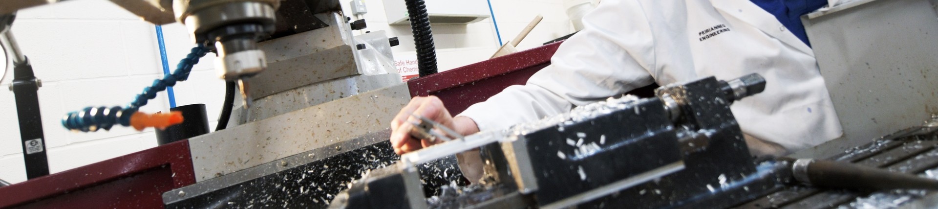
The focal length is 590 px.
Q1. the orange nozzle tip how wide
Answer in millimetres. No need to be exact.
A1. ~17mm

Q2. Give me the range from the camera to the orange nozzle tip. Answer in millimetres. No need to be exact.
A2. ~729mm

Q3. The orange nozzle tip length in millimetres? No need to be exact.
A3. ~65mm

